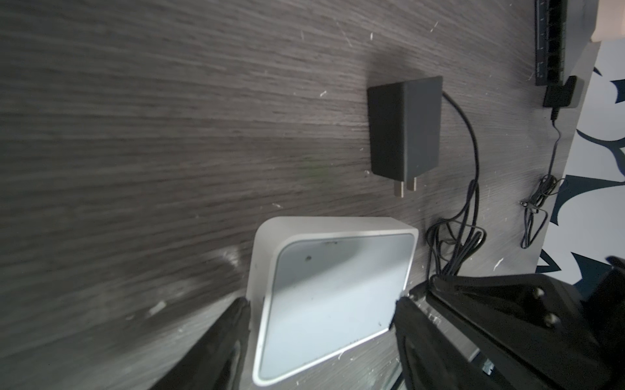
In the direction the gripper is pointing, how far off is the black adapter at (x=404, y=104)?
5.2cm from the fingertips.
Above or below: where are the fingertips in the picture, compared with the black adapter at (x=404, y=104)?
In the picture, the fingertips are below the black adapter at (x=404, y=104).
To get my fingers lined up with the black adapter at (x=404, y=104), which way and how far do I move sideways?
Best guess: 4.3cm right.
